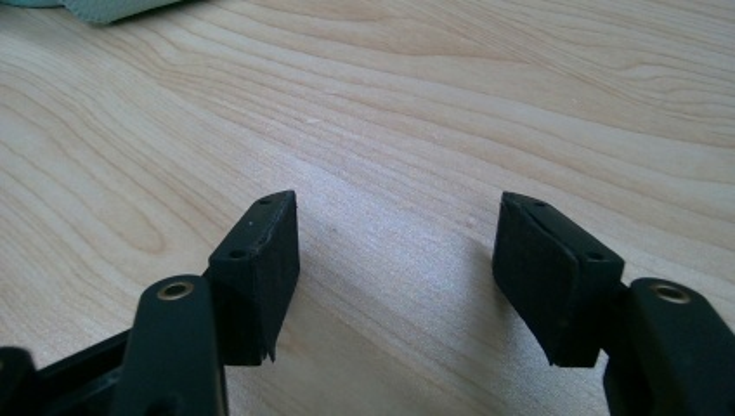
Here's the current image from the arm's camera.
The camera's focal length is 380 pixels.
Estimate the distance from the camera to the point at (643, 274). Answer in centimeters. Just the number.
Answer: 11
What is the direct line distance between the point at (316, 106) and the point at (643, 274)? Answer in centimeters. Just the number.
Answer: 12
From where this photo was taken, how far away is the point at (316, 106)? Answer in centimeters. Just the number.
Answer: 14
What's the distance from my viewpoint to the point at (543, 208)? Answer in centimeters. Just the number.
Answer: 8
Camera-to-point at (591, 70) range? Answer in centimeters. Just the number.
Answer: 15
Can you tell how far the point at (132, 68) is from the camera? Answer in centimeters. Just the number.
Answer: 15
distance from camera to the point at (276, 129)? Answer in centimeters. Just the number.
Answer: 13
